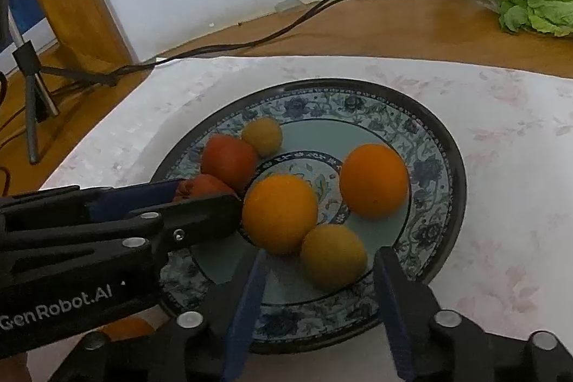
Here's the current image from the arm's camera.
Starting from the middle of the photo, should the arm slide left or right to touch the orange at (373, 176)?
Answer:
right
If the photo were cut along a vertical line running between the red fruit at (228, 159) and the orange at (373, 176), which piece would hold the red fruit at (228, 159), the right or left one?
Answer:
left
